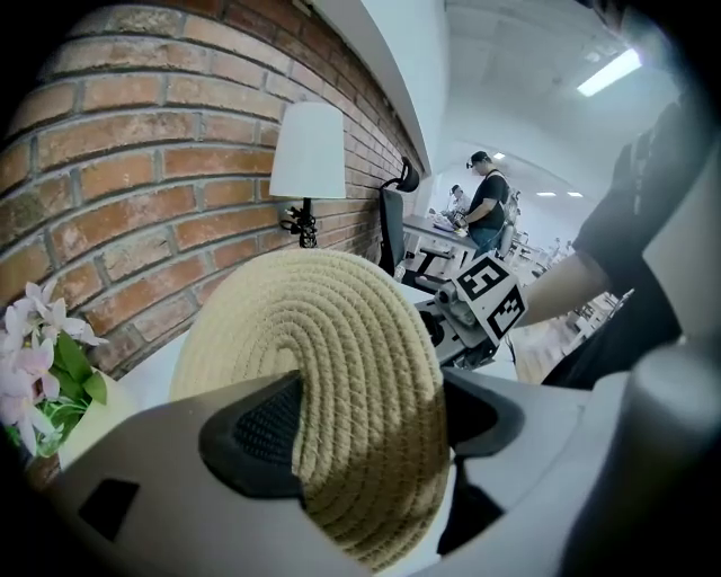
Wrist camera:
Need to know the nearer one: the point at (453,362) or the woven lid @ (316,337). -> The woven lid @ (316,337).
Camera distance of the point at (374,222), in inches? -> 40.6 in.
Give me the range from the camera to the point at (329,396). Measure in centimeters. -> 7.4 cm.
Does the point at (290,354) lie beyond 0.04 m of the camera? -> Yes.
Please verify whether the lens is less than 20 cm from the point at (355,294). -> Yes.
